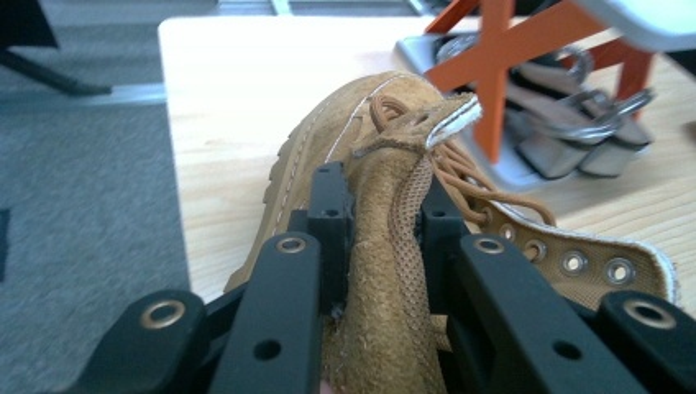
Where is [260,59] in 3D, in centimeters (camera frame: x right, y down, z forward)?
(-9.7, -15.2, 39.5)

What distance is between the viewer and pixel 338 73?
0.41 meters

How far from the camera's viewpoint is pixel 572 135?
1.006 ft

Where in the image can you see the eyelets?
(575, 263)

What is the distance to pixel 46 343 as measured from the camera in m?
0.72

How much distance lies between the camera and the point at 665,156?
448 millimetres

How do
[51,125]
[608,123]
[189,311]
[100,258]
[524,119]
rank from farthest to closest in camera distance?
[51,125]
[100,258]
[524,119]
[608,123]
[189,311]

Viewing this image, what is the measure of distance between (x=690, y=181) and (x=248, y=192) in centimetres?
51.4

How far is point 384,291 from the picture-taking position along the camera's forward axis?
0.259 ft

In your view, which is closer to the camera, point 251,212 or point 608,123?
point 251,212

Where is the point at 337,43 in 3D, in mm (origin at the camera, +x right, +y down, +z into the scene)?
(-13, -191, 443)

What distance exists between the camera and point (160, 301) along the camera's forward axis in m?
0.06

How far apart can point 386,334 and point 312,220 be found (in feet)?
0.10

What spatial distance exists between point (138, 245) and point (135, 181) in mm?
200

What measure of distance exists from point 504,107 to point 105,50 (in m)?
1.39

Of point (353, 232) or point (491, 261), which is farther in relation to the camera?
point (353, 232)

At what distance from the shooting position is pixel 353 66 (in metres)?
0.42

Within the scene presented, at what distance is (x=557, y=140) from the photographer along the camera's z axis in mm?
336
